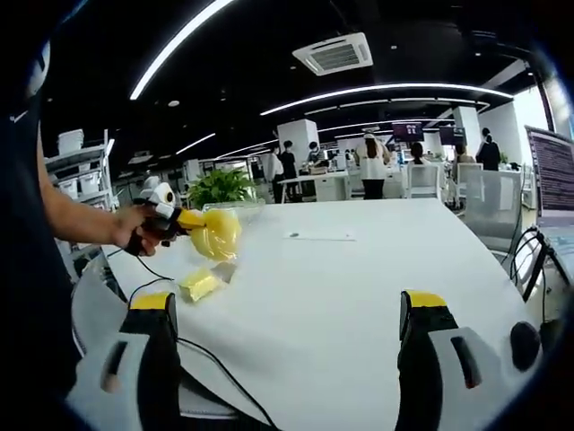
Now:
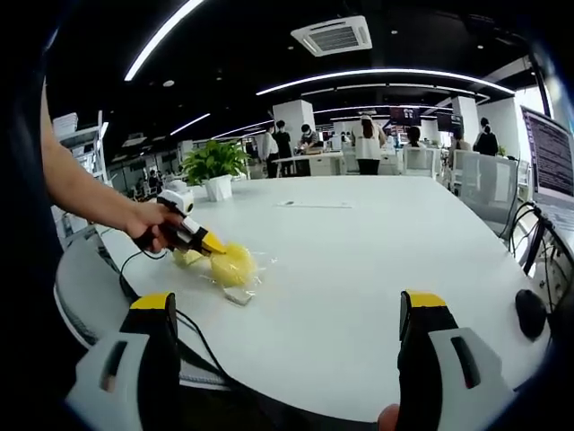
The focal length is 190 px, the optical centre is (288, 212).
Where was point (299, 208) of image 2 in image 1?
[304, 241]
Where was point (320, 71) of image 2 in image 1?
[323, 90]
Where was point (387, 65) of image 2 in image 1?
[388, 81]
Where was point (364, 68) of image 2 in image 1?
[366, 85]
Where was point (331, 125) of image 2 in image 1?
[335, 142]
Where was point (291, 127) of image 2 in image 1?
[296, 147]
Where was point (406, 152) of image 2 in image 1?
[410, 170]
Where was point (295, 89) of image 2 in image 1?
[299, 108]
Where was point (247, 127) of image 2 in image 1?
[252, 147]
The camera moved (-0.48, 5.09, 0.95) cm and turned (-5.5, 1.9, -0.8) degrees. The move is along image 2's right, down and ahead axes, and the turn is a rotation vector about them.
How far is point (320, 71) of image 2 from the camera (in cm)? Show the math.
Match in image 1: (323, 90)
Lens distortion: too large to triangulate
Depth by eye ≈ 313.3 cm
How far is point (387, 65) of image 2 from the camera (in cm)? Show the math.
Match in image 1: (388, 81)
Lens distortion: too large to triangulate
Depth by eye ≈ 251.0 cm
